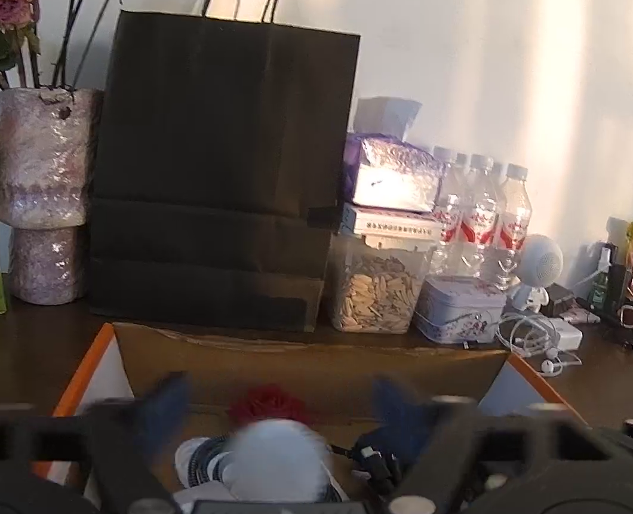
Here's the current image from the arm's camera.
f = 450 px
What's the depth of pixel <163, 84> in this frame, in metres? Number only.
0.408
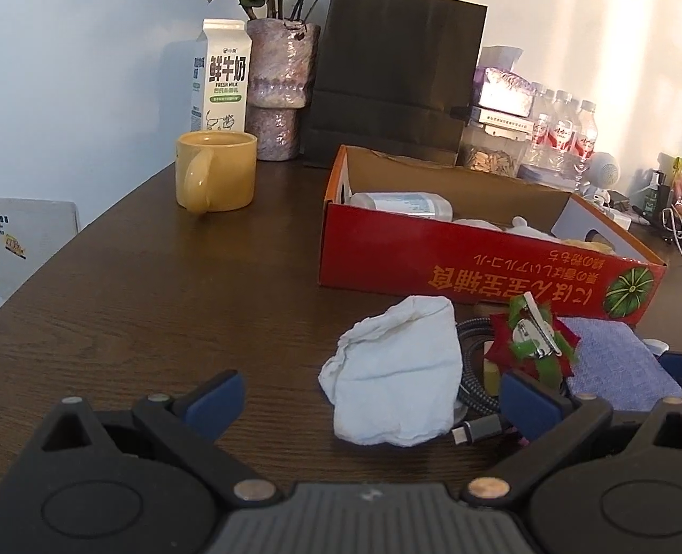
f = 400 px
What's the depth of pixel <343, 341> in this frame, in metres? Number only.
0.245
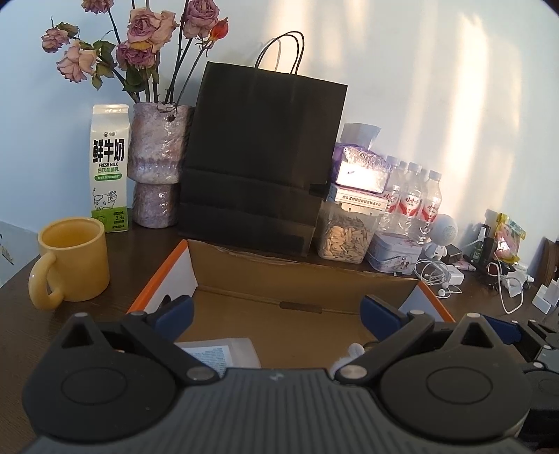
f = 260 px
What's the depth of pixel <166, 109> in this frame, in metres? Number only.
0.381
